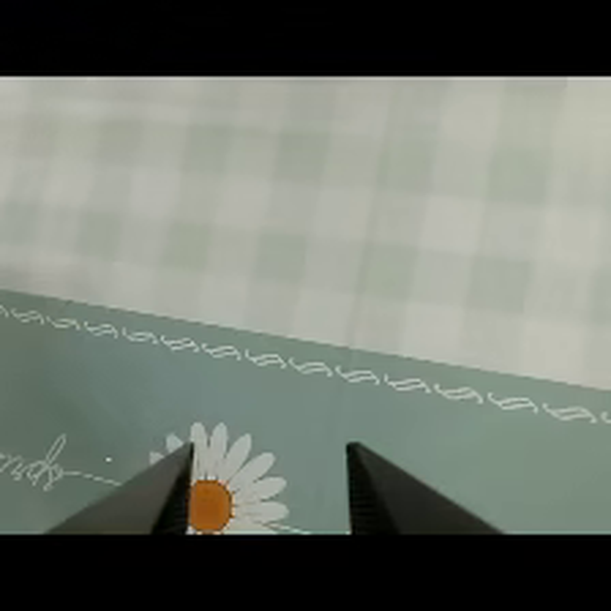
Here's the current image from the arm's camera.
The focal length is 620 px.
point (317, 435) distance to camera: 45 cm
point (118, 175) distance from lens: 53 cm
depth to point (366, 383): 45 cm
distance from camera to point (257, 186): 50 cm
point (429, 219) observed depth: 46 cm
point (197, 462) depth estimate: 47 cm
